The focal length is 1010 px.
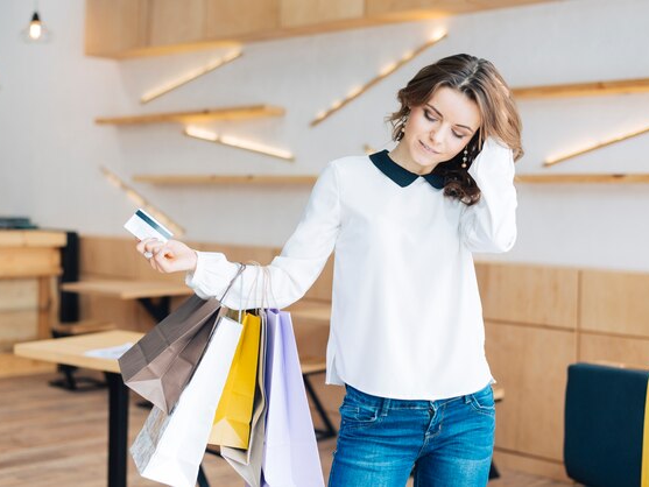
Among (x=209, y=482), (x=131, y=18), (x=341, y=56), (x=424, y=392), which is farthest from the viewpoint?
(x=131, y=18)

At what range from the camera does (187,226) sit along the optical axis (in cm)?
614

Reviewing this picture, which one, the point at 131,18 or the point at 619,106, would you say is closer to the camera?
the point at 619,106

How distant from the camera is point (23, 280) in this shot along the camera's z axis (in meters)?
6.64

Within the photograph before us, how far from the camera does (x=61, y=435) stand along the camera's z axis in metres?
4.92

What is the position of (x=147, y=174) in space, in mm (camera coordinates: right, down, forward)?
(-1124, -440, 6402)

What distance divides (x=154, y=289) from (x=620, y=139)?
2800mm

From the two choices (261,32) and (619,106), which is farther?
(261,32)

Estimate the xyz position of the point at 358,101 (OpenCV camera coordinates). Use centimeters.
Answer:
(17, -72, 512)

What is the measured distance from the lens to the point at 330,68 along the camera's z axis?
526 centimetres

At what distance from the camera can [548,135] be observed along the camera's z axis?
440cm

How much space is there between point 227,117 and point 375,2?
135 centimetres

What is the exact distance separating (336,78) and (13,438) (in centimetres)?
240

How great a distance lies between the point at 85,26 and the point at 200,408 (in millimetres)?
5252

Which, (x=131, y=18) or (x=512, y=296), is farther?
(x=131, y=18)

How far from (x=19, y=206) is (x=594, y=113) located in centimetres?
458

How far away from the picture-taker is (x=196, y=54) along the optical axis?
6038 millimetres

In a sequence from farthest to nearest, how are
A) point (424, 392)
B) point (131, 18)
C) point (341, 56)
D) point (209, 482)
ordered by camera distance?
1. point (131, 18)
2. point (341, 56)
3. point (209, 482)
4. point (424, 392)

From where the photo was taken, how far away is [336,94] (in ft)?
17.2

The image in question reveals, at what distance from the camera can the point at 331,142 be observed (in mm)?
5250

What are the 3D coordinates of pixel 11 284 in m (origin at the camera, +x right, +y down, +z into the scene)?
(-2.04, 0.27, 6.58)

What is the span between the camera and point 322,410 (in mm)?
5067

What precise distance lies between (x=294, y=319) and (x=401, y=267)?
11.4 feet
